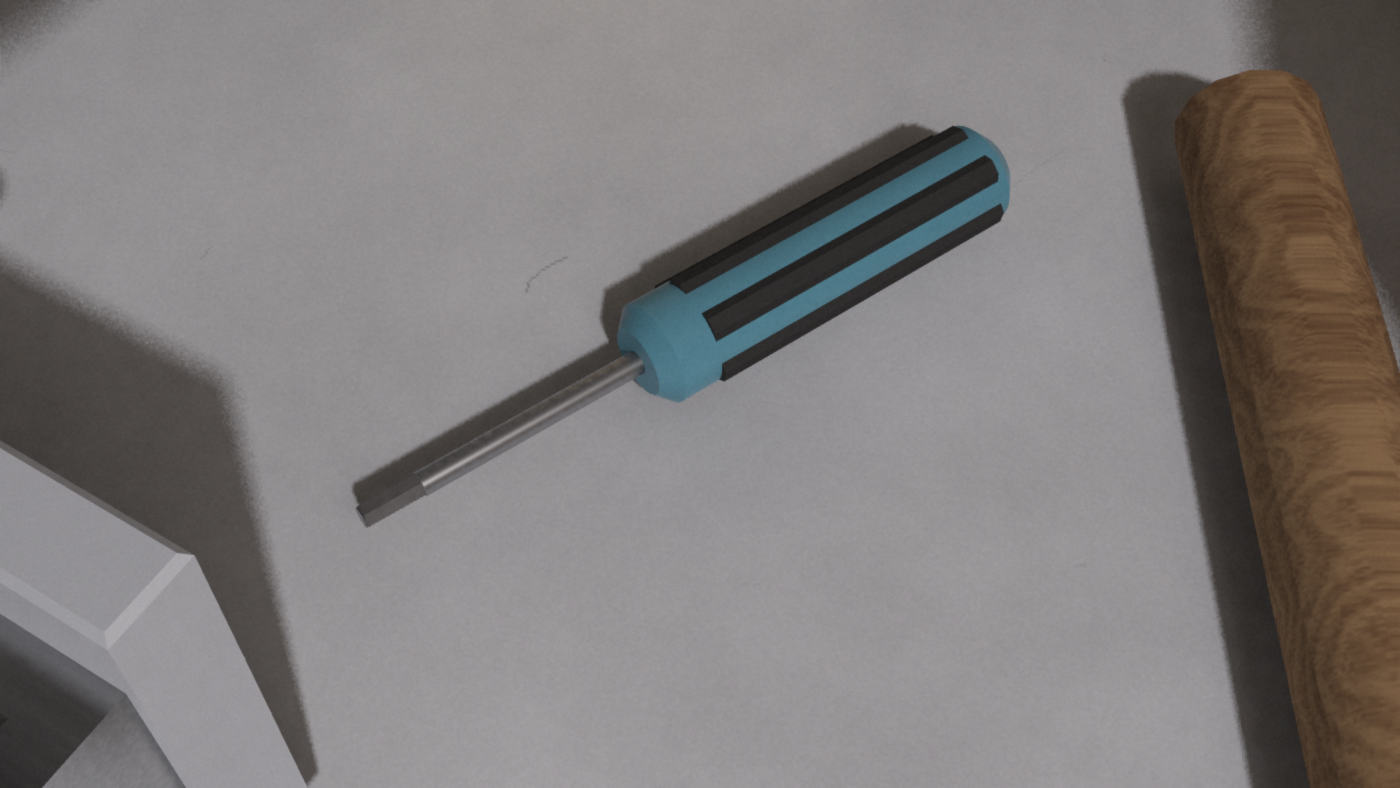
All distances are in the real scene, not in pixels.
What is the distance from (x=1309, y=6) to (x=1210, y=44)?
0.02 metres

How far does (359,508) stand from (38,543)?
8.3cm

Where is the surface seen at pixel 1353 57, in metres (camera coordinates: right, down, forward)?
(0.126, -0.065, 0.314)

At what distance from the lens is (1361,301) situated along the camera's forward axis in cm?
24.7

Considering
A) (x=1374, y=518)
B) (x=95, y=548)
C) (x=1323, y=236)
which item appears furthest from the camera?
(x=1323, y=236)

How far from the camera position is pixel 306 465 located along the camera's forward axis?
10.14 inches

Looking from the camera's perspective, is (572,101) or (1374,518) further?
(572,101)

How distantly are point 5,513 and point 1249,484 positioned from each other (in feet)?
0.56

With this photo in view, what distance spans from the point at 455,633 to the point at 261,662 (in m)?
0.03

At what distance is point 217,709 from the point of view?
17.5 centimetres

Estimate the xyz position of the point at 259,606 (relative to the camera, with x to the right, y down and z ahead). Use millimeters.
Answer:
(-66, 32, 243)

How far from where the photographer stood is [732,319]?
25.4 centimetres

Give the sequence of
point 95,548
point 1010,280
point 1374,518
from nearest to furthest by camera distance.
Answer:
point 95,548
point 1374,518
point 1010,280

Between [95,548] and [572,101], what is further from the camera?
[572,101]

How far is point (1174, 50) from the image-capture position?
12.40 inches

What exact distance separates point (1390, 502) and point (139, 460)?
0.19 metres

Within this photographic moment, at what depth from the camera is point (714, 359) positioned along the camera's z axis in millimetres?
255

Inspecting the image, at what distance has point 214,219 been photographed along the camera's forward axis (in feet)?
0.95

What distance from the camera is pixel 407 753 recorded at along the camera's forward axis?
22.9cm

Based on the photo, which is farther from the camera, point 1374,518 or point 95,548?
point 1374,518

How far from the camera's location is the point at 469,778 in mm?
227

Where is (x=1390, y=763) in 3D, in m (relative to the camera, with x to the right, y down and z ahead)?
(0.086, 0.046, 0.204)

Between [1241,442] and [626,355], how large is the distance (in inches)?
3.75
